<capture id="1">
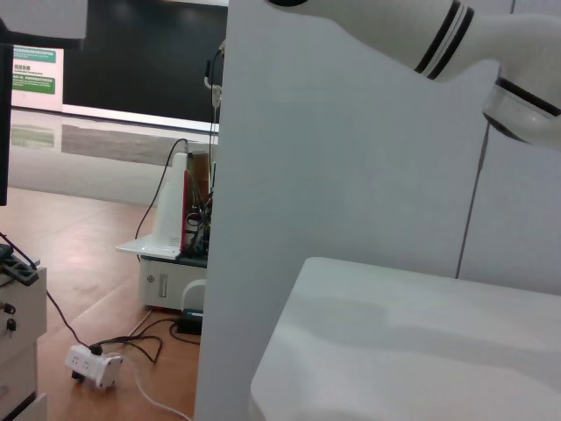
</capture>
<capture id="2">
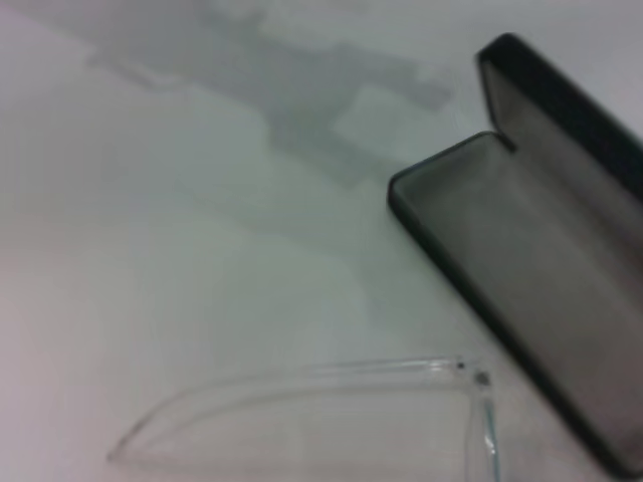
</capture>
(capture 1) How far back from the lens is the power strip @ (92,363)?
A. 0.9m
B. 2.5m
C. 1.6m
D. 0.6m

C

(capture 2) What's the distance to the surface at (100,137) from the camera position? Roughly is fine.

0.3m

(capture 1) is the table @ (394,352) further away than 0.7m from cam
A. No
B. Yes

A

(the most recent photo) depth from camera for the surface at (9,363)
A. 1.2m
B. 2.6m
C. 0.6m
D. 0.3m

D

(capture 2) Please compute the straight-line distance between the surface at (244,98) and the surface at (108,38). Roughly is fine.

0.1m

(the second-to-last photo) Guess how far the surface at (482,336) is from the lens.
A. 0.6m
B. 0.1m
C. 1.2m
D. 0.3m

A

